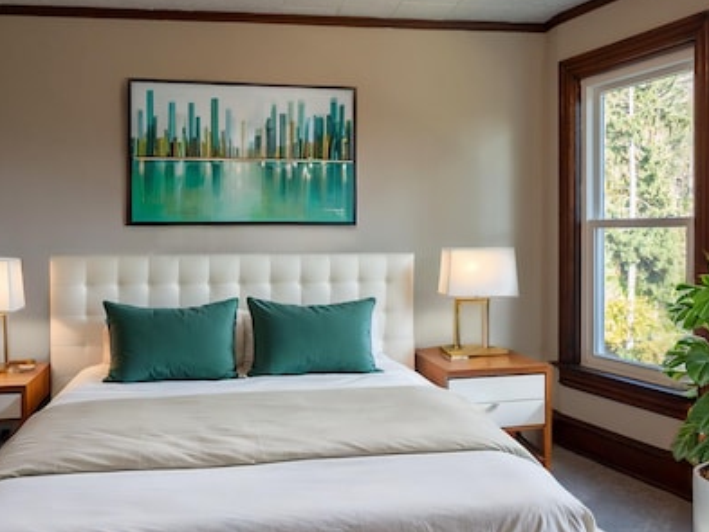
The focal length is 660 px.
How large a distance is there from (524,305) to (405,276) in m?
0.85

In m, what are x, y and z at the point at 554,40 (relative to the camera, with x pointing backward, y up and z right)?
(-4.11, 1.41, 1.25)

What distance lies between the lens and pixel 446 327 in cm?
418

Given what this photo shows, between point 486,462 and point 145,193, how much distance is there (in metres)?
2.58

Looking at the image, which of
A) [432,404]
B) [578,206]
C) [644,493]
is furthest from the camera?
[578,206]

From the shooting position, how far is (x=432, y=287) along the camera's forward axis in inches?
164

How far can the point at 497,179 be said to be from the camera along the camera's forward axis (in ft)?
13.7

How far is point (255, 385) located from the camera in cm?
314

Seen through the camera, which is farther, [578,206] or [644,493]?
[578,206]

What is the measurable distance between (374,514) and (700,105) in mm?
2611

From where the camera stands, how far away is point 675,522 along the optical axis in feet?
10.0

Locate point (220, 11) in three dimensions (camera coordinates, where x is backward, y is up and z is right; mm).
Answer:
(-3802, 1493, -784)

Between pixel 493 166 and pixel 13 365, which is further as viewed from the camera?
pixel 493 166

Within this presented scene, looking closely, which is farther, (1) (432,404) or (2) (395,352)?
(2) (395,352)

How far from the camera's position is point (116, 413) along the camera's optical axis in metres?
2.46

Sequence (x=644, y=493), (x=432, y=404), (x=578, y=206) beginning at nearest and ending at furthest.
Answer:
(x=432, y=404) < (x=644, y=493) < (x=578, y=206)

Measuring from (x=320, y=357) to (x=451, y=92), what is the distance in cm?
190

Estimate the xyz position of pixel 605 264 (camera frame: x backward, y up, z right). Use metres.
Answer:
(-3.93, 0.01, 1.48)

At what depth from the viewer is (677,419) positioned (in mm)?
3369

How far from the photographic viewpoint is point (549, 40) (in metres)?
4.16

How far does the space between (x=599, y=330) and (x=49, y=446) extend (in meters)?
3.07

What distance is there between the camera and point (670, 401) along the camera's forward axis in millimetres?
3379

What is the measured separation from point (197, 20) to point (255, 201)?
3.64 ft
